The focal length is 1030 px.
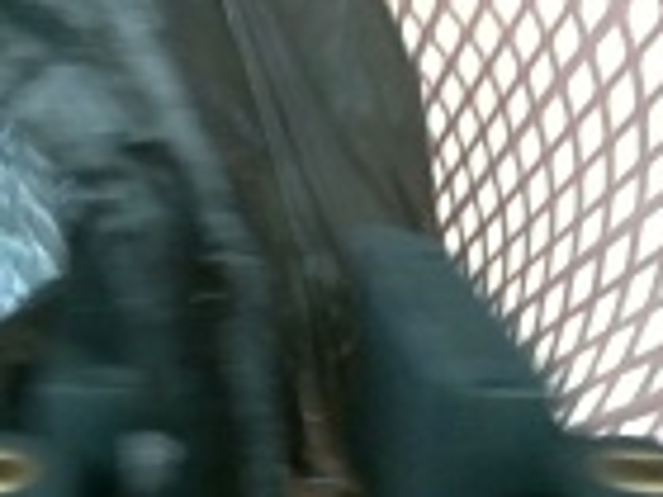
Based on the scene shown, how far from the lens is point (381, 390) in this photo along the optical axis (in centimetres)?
8.9

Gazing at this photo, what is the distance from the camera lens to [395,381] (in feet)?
0.282

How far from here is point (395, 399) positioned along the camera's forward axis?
0.281ft

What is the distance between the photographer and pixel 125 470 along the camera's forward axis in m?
0.079

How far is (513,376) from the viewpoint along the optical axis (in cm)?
7.9

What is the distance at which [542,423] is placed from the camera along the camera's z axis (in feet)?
0.254

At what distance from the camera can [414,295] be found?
9.2cm

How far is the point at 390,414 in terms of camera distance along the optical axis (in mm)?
86

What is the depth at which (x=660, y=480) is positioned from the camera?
0.241 ft
